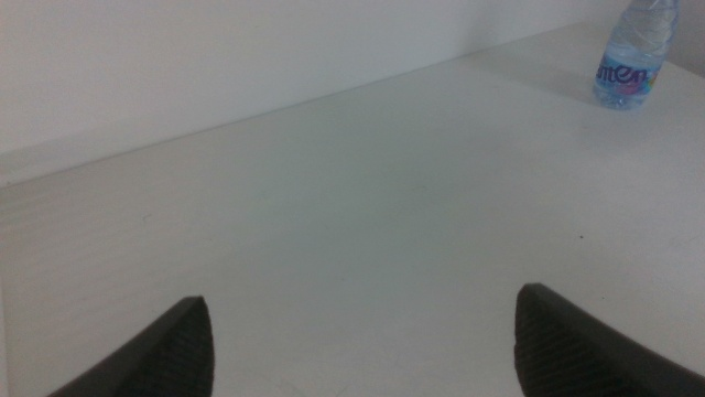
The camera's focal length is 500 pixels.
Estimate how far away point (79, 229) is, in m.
0.50
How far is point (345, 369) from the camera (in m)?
0.38
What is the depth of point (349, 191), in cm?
53.0
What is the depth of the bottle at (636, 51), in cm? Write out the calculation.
Real size ≈ 6.3 cm
Endpoints: (609, 41), (663, 61)
Size in the image = sqrt((663 - 609)^2 + (61 - 41)^2) = 58 px
Depth = focal length * real size / size in the image = 500 * 6.3 / 58 = 54.3 cm
